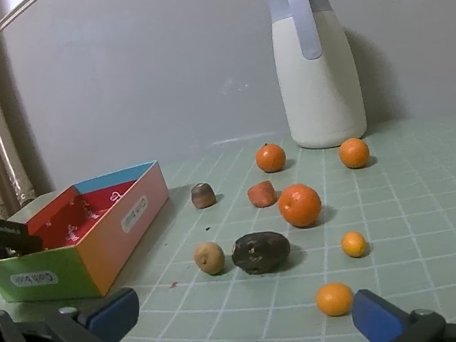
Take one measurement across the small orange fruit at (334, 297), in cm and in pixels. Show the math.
Physical size ≈ 2.1 cm
Edges: (334, 282), (334, 316)
Size in the image = 316 - 282 = 34 px
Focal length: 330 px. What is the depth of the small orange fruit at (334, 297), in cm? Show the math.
Depth = focal length · physical size / size in the image = 330 · 2.1 / 34 = 20.4 cm
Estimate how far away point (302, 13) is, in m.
0.373
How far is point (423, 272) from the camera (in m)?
0.204
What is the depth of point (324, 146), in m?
0.492
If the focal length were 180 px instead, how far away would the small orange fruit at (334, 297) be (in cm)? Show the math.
Depth = focal length · physical size / size in the image = 180 · 2.1 / 34 = 11.1 cm
